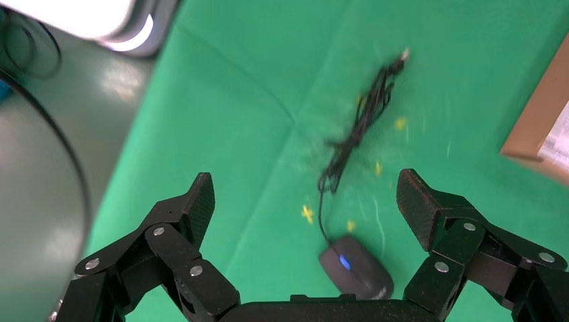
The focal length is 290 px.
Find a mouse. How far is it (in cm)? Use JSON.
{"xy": [355, 267], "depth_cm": 34.7}
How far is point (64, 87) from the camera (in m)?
0.291
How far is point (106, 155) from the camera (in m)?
0.308
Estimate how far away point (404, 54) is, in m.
0.320
